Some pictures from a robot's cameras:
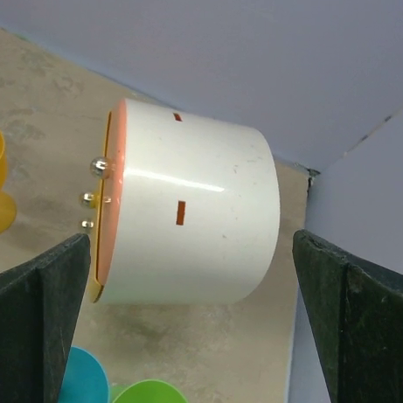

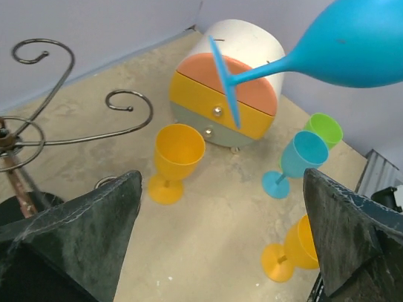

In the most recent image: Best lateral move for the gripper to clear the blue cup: left.
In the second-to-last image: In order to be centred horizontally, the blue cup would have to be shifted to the right.
